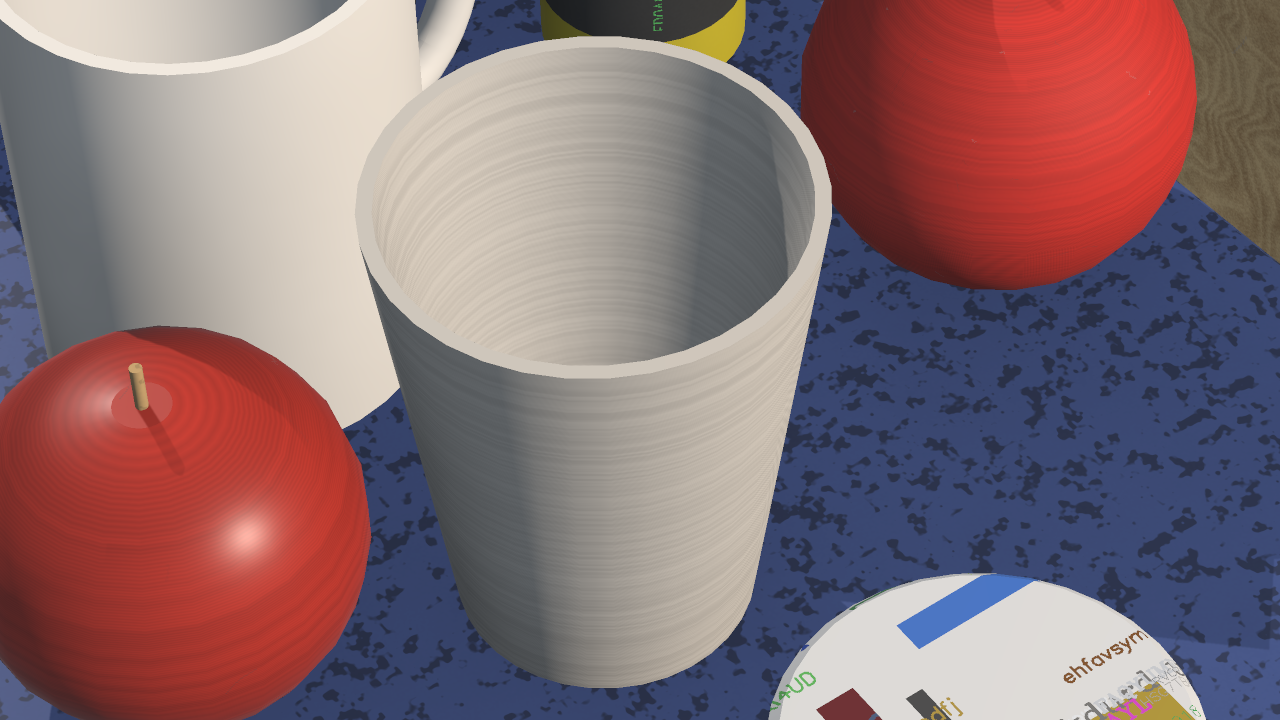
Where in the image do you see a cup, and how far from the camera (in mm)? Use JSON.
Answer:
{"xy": [604, 266], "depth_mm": 724}

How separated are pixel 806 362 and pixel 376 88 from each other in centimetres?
12.0

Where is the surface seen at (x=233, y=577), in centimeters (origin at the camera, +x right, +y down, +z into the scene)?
(-7.3, 3.9, 66.9)

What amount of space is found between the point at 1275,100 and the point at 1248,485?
27.4cm

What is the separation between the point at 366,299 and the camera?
74.6 centimetres

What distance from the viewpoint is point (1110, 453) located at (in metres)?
0.760

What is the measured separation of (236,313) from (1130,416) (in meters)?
0.185

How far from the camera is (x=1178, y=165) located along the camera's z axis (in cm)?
76.4

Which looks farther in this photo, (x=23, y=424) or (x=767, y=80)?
(x=767, y=80)

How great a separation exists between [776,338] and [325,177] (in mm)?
110

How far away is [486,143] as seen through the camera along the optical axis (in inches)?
27.42

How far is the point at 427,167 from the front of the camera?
27.07 inches

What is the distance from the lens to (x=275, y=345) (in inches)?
29.14

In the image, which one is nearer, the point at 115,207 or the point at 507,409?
the point at 507,409

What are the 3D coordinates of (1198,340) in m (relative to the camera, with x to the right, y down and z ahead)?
(0.117, -0.004, 0.780)

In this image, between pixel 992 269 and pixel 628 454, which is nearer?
pixel 628 454

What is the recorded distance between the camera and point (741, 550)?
70.5cm

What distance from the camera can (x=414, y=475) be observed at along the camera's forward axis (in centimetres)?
75.9
